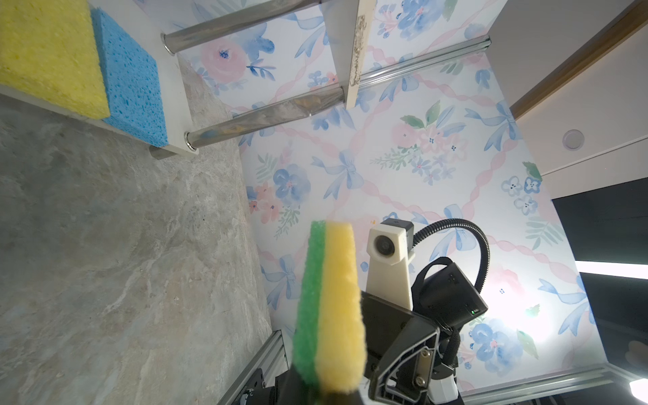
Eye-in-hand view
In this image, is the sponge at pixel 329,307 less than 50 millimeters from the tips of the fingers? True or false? true
